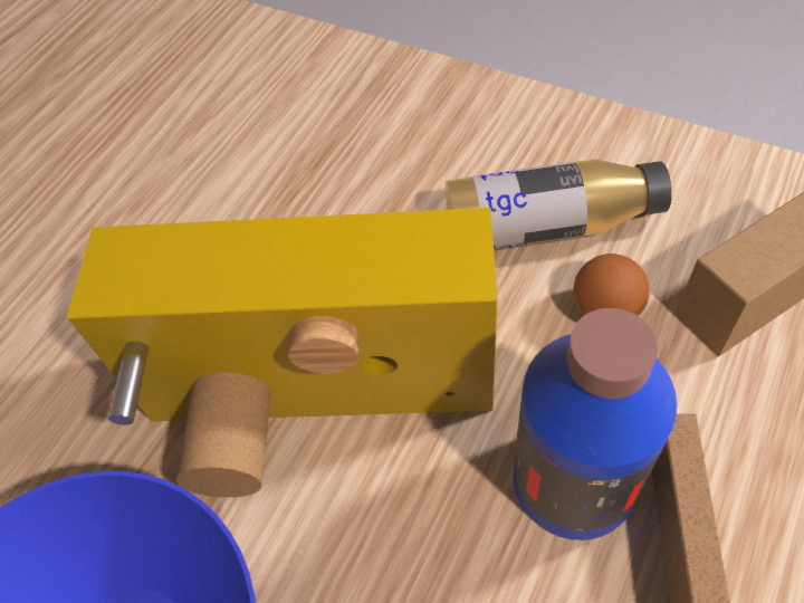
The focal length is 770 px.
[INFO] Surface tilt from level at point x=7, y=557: 55 degrees
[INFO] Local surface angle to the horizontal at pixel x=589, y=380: 89 degrees
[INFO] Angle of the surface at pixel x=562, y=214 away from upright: 30 degrees
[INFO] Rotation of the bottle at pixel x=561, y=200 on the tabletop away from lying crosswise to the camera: 7 degrees
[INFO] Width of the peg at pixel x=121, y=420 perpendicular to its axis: 1.0cm
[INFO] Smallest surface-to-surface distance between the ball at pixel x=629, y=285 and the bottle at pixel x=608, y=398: 5.2cm
